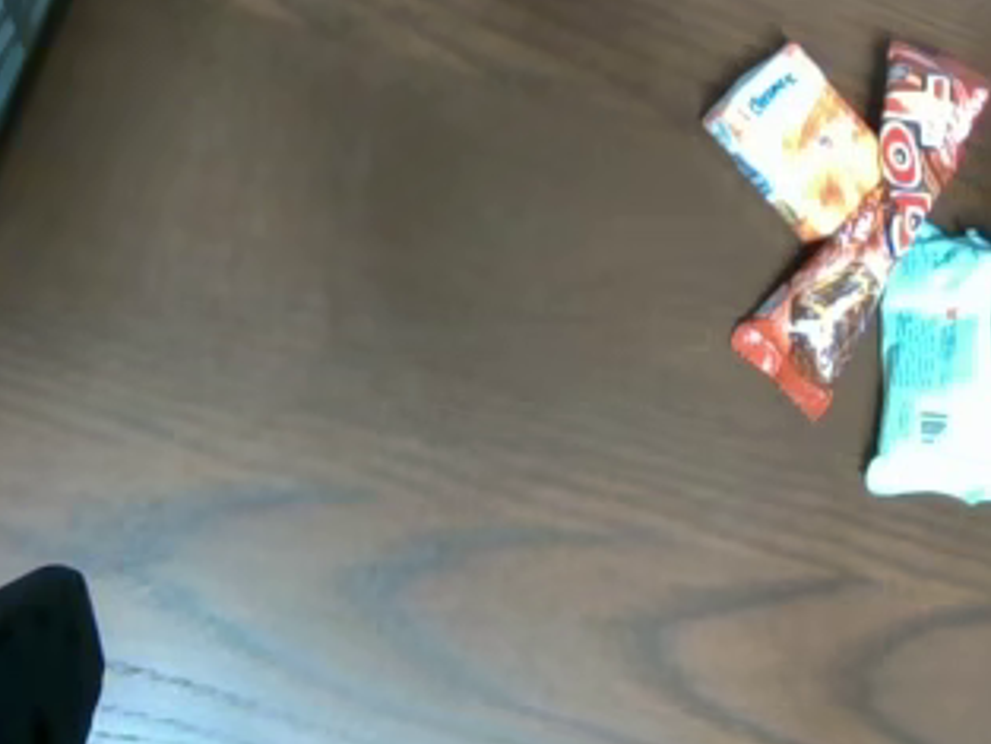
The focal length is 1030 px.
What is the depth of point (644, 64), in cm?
46.7
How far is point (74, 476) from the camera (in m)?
0.38
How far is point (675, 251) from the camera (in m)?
0.45
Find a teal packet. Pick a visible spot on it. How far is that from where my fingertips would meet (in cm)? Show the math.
Where the fingertips would meet: pixel (576, 627), depth ≈ 9.5 cm
Teal packet: pixel (964, 447), depth ≈ 45.6 cm
Forward = object depth - fingertip depth = 45.6 - 9.5 = 36.1 cm
Right of the fingertips ≈ 16.8 cm
Down from the fingertips ≈ 4.8 cm
Distance = sqrt(forward^2 + right^2 + down^2) = sqrt(36.1^2 + 16.8^2 + 4.8^2) = 40.1 cm
